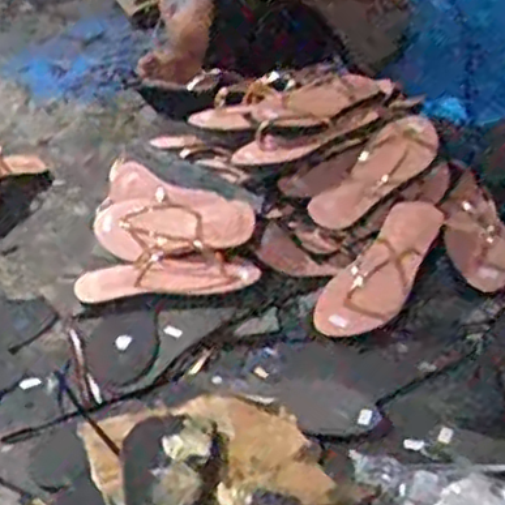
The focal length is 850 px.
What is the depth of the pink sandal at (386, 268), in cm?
113.8
